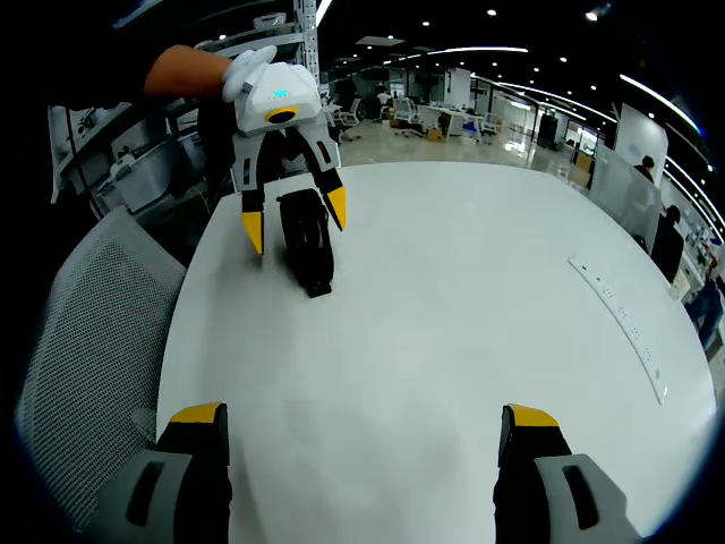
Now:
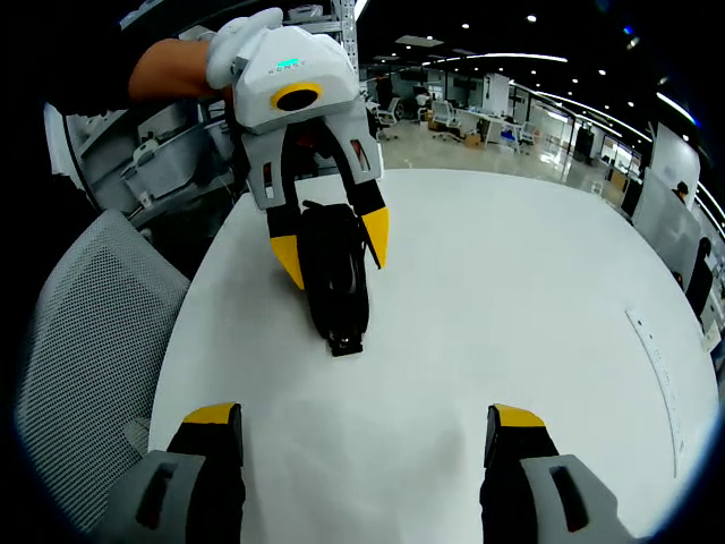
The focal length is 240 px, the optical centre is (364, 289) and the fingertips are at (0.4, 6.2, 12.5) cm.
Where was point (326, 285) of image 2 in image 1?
[302, 238]
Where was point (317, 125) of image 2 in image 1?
[292, 131]
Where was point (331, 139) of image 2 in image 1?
[302, 141]
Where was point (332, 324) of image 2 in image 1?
[308, 275]
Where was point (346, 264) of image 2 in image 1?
[318, 224]
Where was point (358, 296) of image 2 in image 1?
[325, 250]
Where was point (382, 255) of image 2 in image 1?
[344, 220]
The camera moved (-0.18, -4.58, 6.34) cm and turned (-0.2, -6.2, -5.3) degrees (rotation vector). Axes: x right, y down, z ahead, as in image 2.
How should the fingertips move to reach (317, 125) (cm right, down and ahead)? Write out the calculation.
Match in image 1: (292, 131)
Lens distortion: too large to triangulate
Depth: about 14.1 cm
Right of the camera: about -3.4 cm
Down from the camera: about -11.8 cm
Offset = (right, down, depth) - fingertips = (-3.4, -11.8, 14.1) - (0.4, 6.2, 12.5) = (-3.8, -18.0, 1.6) cm
Between the fingers? no
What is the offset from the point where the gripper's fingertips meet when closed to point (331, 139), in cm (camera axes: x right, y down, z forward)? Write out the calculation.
Match in image 1: (302, 141)
Lens distortion: too large to triangulate
Depth: about 14.5 cm
Right of the camera: about -2.4 cm
Down from the camera: about -10.6 cm
Offset = (right, down, depth) - fingertips = (-2.4, -10.6, 14.5) - (0.4, 6.2, 12.5) = (-2.8, -16.8, 2.0) cm
Between the fingers? no
